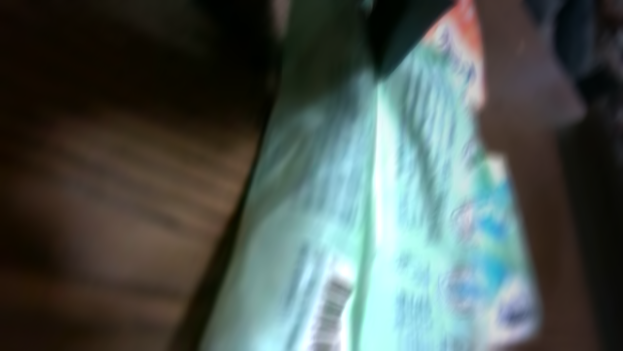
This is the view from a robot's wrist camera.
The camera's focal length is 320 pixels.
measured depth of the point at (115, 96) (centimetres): 6.9
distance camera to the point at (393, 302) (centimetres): 8.4
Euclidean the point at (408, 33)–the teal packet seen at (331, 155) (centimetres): 3.2
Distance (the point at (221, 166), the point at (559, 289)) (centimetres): 27.0
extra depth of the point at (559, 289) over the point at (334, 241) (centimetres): 16.0
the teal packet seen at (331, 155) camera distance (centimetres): 7.9
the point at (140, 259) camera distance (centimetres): 6.5
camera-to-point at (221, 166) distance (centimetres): 8.1
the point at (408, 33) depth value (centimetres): 6.5
